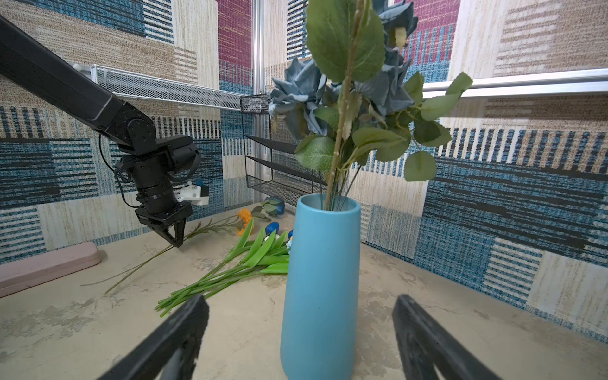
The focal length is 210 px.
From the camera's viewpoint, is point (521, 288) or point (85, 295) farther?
point (521, 288)

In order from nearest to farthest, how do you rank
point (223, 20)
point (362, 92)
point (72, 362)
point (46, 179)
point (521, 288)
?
point (362, 92), point (72, 362), point (521, 288), point (46, 179), point (223, 20)

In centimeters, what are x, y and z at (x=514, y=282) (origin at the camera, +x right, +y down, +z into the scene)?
(43.9, 18.3, 43.6)

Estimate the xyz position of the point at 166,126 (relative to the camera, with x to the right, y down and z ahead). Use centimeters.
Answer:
(-41.5, -17.6, 66.2)

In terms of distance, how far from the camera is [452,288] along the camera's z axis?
0.451 meters

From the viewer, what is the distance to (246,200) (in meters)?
0.935

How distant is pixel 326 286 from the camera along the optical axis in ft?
0.732

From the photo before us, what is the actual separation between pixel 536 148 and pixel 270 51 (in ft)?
2.579

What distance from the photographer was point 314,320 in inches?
9.19

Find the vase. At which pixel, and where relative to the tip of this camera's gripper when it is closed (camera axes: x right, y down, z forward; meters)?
(320, 279), offset (0.022, 0.040, 0.128)

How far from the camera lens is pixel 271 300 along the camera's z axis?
1.290ft

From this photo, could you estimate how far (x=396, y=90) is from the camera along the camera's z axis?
193 mm

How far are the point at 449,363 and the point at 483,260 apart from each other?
549mm

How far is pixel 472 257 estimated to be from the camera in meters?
0.479

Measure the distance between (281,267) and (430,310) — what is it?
0.955 ft

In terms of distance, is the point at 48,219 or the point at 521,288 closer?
the point at 521,288

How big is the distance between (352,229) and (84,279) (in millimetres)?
538

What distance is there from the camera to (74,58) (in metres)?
0.499
